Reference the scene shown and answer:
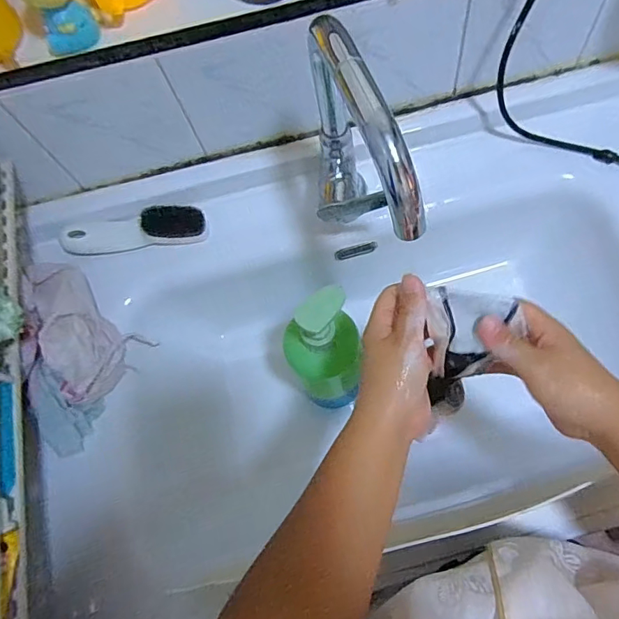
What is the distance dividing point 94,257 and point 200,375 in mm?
182

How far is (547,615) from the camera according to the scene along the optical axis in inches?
10.16

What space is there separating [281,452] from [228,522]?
111 mm

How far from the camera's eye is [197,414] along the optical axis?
0.604 meters

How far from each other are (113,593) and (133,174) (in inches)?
18.04

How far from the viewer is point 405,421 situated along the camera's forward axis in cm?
31.8

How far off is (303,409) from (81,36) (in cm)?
47.0

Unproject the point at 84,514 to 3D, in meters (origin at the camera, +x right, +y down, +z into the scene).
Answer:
(-0.227, 0.215, 0.500)

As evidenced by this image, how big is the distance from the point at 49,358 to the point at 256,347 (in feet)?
0.826

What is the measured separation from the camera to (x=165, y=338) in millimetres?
609

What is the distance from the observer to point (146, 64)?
0.486 meters

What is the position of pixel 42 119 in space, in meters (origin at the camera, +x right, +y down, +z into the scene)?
(-0.257, -0.182, 0.516)

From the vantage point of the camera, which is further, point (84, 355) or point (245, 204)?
point (245, 204)

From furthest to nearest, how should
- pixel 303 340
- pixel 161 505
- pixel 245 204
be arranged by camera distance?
pixel 245 204, pixel 161 505, pixel 303 340

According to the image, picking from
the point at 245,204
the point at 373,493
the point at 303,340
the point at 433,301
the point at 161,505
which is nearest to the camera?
the point at 373,493

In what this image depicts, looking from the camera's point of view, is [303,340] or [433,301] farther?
[303,340]

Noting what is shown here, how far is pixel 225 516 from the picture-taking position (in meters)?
0.571

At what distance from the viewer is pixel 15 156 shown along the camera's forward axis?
0.542 metres

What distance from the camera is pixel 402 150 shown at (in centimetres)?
31.1

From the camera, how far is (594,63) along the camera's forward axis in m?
0.565

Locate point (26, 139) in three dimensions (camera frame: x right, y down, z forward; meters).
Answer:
(-0.280, -0.166, 0.528)

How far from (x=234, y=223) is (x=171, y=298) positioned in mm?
121

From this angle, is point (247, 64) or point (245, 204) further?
point (245, 204)
